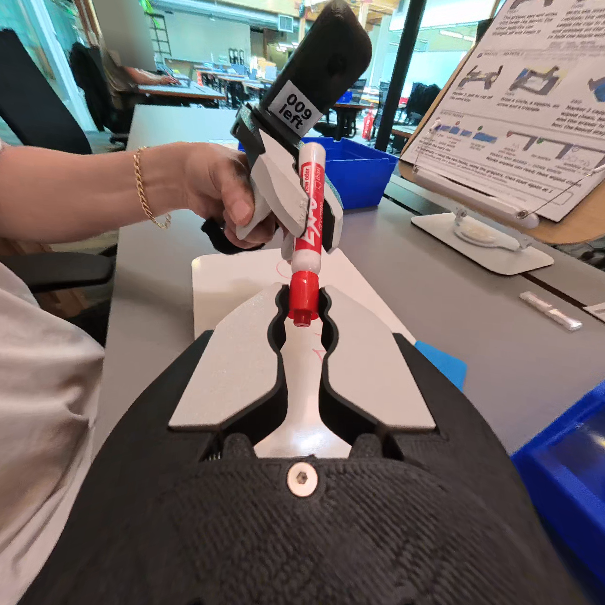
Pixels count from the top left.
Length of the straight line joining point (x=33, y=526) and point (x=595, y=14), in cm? Straight line: 78.5 cm.
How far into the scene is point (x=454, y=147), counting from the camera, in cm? Around 41.9 cm.
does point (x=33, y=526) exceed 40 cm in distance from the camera No
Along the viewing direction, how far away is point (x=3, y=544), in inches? Roughly 7.2 in.
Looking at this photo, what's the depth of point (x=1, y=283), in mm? Close to 223 mm.
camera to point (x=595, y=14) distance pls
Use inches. About 12.4 in.
